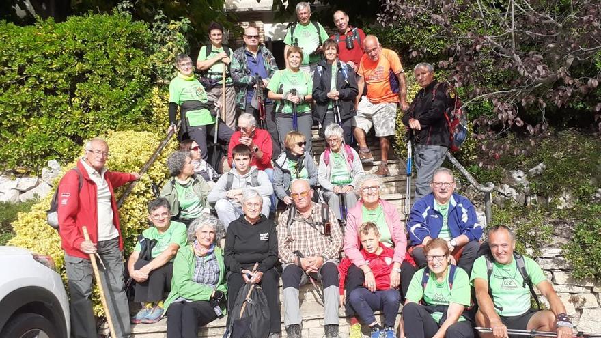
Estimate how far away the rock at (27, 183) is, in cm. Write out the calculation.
Endpoints: (17, 184), (37, 183)
Real size ≈ 30.6 cm
Size in pixels = √((37 − 17)² + (184 − 183)²) = 20 px
Focal length ≈ 540 px
Distance from the camera = focal length × real size ÷ size in pixels = 540 × 30.6 ÷ 20 = 826.2 cm
